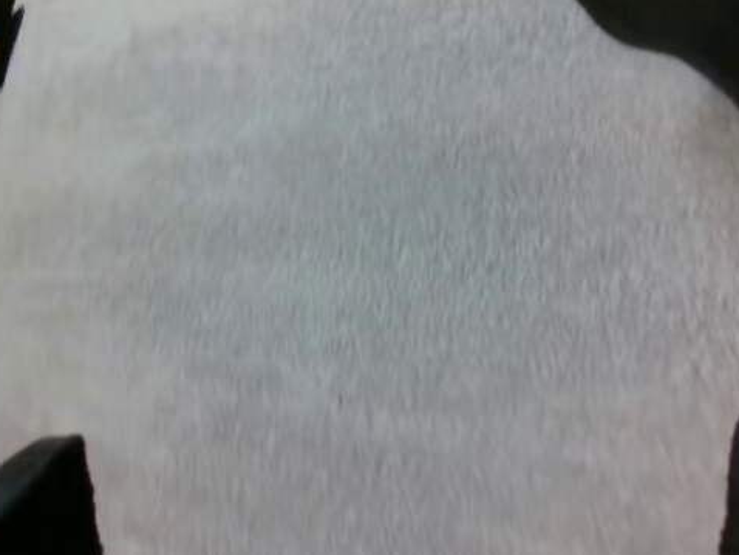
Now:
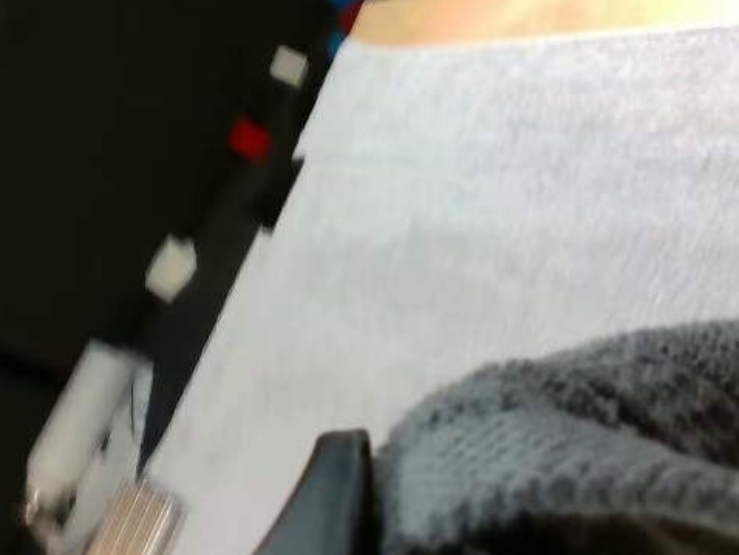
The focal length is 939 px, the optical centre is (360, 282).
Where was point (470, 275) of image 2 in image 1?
[189, 60]
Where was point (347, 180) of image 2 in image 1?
[64, 17]
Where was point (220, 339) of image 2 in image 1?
out of view
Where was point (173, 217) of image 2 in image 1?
out of view
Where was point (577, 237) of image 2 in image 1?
out of view
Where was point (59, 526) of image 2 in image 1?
out of view
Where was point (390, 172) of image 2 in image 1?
out of view
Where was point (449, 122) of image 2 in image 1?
out of view
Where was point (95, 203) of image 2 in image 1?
out of view
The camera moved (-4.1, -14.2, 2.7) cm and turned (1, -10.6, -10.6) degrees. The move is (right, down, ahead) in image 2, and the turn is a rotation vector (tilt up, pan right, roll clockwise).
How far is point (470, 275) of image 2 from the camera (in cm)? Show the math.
Same point in image 1: (189, 60)
Lens distortion: small
Without the rotation = (189, 60) rotated by (-1, 10.6, 10.6) degrees = (405, 69)
Disparity in y = 69 - 275 = -206 px
Pixels from centre = 69 - 282 = -213 px
Depth = (focal length * move down - pixels from centre * move ahead) / disparity = (939 * (-14.2) - (-213) * 2.7) / (-206) = (-13333.8 - (-575.1)) / (-206) = -12758.7 / (-206) = 61.9 cm
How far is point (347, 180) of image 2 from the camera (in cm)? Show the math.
Same point in image 1: (64, 17)
Lens distortion: small
Without the rotation = (64, 17) rotated by (-1, 10.6, 10.6) degrees = (296, 11)
Disparity in y = 11 - 180 = -169 px
Pixels from centre = 11 - 282 = -271 px
Depth = (focal length * move down - pixels from centre * move ahead) / disparity = (939 * (-14.2) - (-271) * 2.7) / (-169) = (-13333.8 - (-731.7)) / (-169) = -12602.1 / (-169) = 74.6 cm
